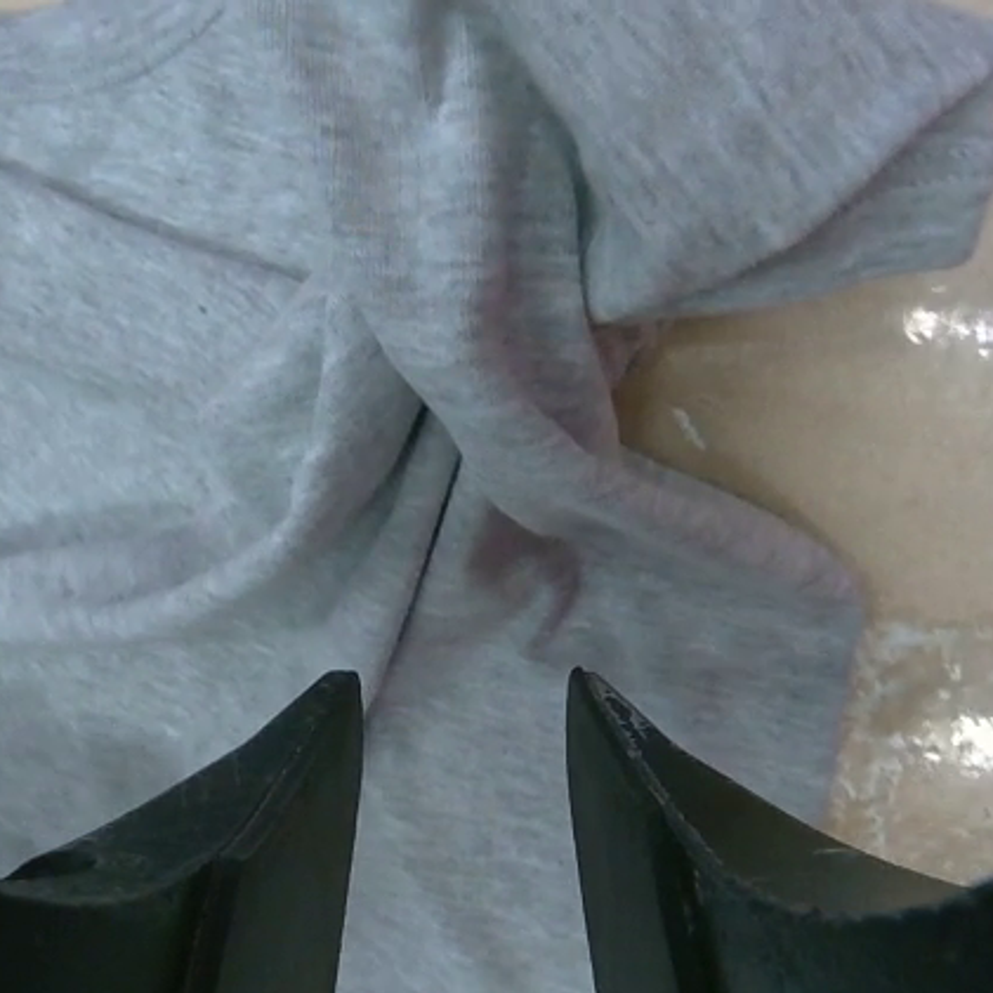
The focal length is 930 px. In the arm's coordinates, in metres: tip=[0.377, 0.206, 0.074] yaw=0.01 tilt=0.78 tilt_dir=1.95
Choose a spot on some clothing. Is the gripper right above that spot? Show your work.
Clothing: pixel (180, 201)
Spot straight below the gripper: (551, 624)
Gap right in the image ≈ -0.085 m
Gap up in the image ≈ 0.092 m
Image right, in the arm's axes = (cos(yaw), sin(yaw)) = (cos(0.01), sin(0.01)) = (1.000, 0.010)
Image up, in the arm's axes = (-sin(yaw), cos(yaw)) = (-0.010, 1.000)
Move = gap right × image right + gap up × image up = -0.085 × (1.000, 0.010) + 0.092 × (-0.010, 1.000) = (-0.086, 0.091) m
Target = tip + move = (0.377, 0.206) + (-0.086, 0.091) = (0.291, 0.297) m
Distance to move = √((-0.086)² + 0.091²) = 0.125 m
Lined up (within 0.02 m)? 0.125 ≥ 0.02, so no
